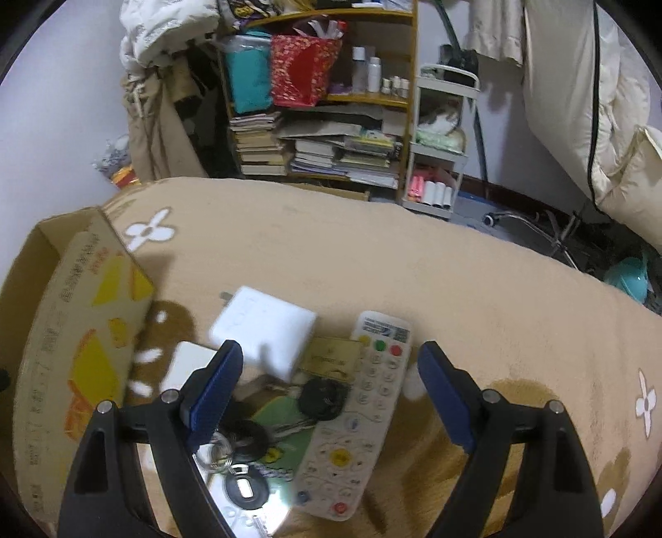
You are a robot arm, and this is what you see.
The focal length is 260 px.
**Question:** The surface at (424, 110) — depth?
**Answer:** about 70.5 cm

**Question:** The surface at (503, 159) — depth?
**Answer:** about 85.1 cm

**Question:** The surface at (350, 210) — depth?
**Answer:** about 28.6 cm

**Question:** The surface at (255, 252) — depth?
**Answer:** about 24.5 cm

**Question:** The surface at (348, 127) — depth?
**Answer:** about 80.8 cm

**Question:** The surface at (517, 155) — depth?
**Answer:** about 80.3 cm

